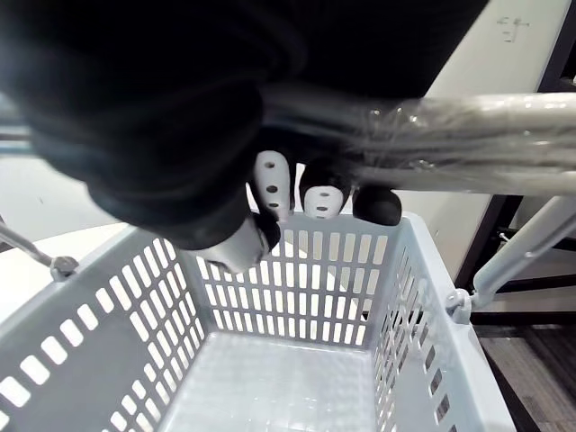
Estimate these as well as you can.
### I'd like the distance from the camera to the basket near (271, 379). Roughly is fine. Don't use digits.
thirty-two centimetres

